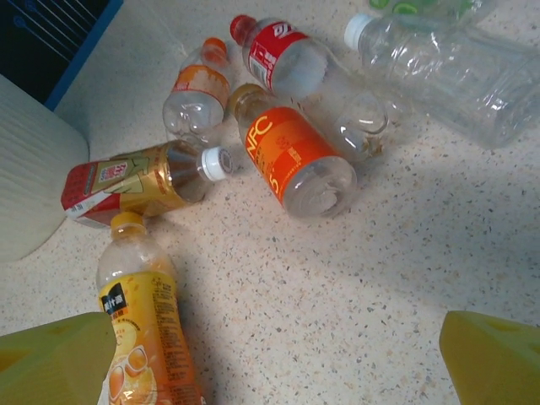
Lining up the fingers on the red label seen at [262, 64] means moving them 1cm left and 5cm up.
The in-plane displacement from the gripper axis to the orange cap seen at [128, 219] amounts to 14cm left and 8cm down.
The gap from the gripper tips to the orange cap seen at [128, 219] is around 27cm.
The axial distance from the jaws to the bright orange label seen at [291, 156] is 16cm.
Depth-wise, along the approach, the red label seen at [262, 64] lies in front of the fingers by 26cm.
